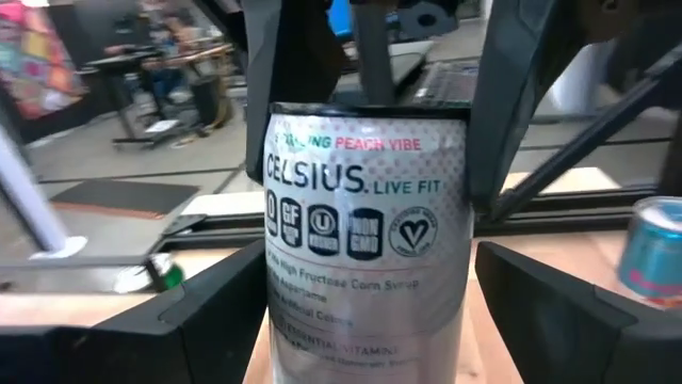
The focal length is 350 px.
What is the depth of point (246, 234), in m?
0.55
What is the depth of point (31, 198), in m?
2.01
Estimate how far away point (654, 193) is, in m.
0.46
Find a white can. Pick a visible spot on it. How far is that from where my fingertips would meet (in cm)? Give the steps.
Where the fingertips would meet: pixel (376, 255), depth ≈ 11.0 cm
White can: pixel (370, 218), depth ≈ 7.0 cm
Forward = object depth − fingertip depth = 7.0 − 11.0 = -4.0 cm
Right of the fingertips ≈ -0.5 cm
Down from the fingertips ≈ -1.4 cm
Distance = √(forward² + right² + down²) = √((-4.0)² + (-0.5)² + (-1.4)²) = 4.3 cm
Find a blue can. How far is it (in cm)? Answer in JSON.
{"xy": [650, 268], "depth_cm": 27.3}
